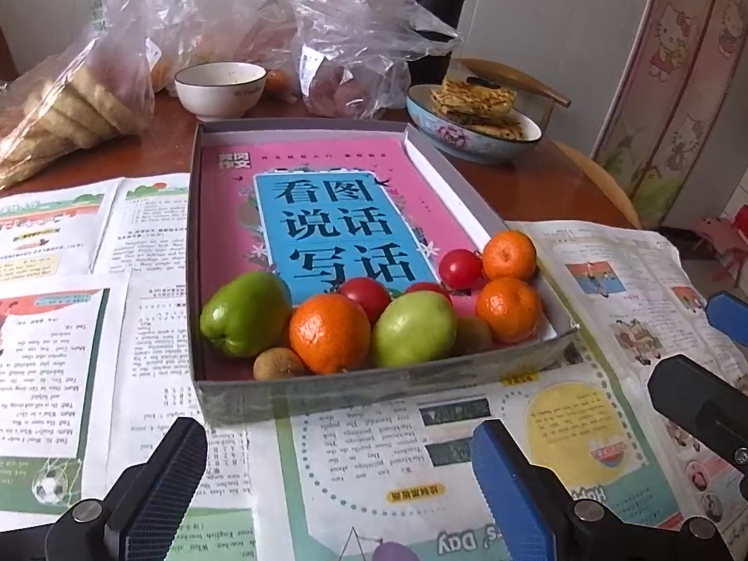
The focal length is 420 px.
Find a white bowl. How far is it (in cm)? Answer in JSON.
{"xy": [212, 92], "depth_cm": 41.2}
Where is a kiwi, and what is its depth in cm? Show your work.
Position in the image: (273, 364)
Edge pixels: (253, 366), (300, 359)
Apparent span = sqrt((300 - 253)^2 + (366 - 359)^2) = 48 px
Actual span ≈ 2.3 cm
Depth = focal length * actual span / apparent span = 420 * 2.3 / 48 = 20.1 cm
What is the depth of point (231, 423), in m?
0.21
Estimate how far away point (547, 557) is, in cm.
6.2
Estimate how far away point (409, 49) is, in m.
0.43
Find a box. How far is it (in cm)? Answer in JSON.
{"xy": [421, 178], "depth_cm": 39.7}
